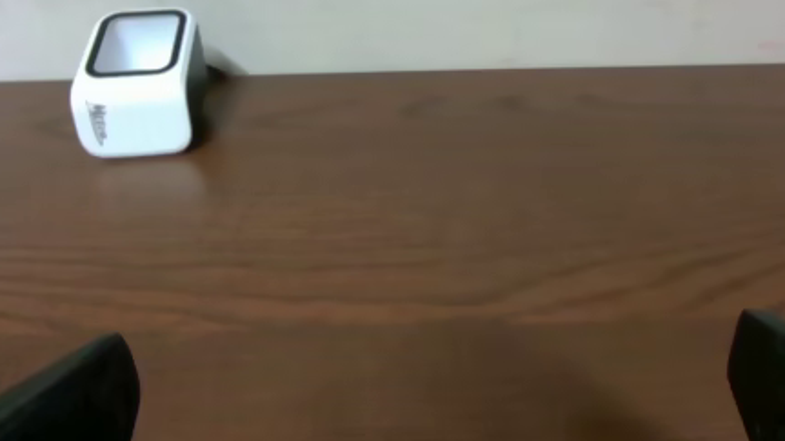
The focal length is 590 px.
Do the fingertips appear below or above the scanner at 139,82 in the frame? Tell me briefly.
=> In the frame, the fingertips are below the scanner at 139,82.
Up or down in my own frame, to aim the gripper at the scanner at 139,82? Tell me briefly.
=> Move the gripper down.
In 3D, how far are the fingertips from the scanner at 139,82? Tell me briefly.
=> 426 millimeters from the fingertips.
